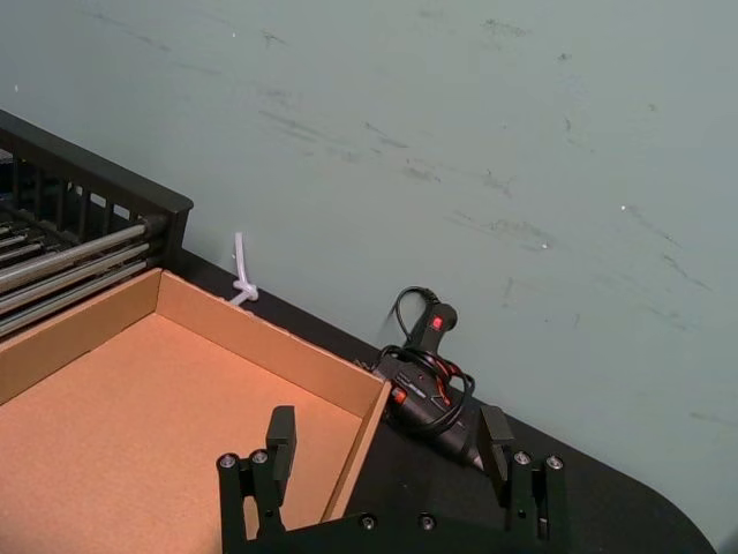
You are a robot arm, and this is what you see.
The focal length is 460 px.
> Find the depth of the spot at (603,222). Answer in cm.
~34.7cm
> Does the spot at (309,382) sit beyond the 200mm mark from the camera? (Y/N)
Y
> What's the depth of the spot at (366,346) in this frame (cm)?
~43.0cm
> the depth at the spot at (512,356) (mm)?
~406mm
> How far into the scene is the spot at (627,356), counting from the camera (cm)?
~37.6cm
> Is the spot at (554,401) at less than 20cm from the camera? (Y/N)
N
